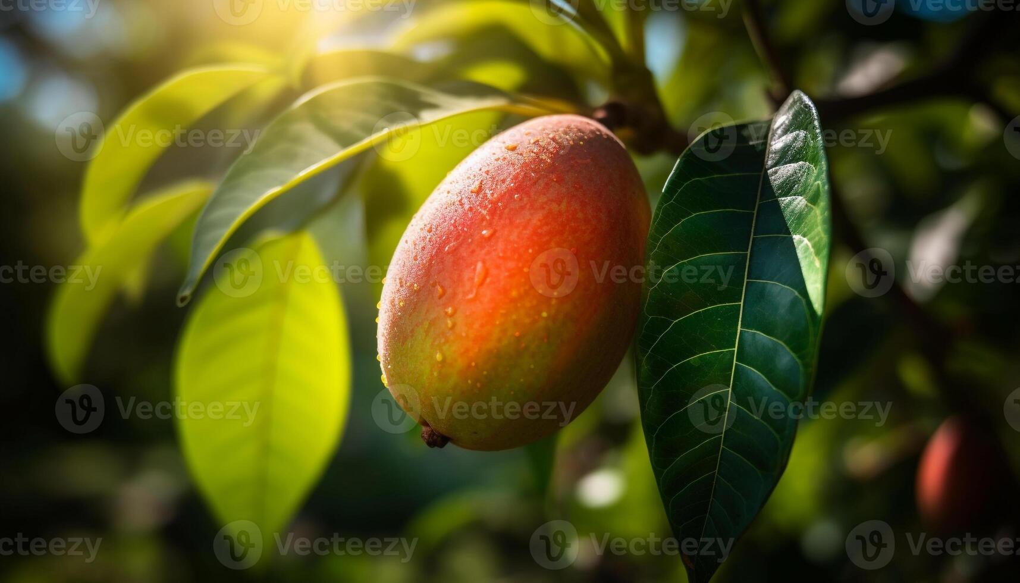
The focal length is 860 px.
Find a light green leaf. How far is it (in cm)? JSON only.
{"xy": [329, 146], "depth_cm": 27.9}
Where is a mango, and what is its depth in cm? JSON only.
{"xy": [516, 287], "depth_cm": 24.3}
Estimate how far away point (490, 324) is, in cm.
24.4
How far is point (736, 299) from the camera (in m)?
0.233
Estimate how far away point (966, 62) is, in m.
0.385
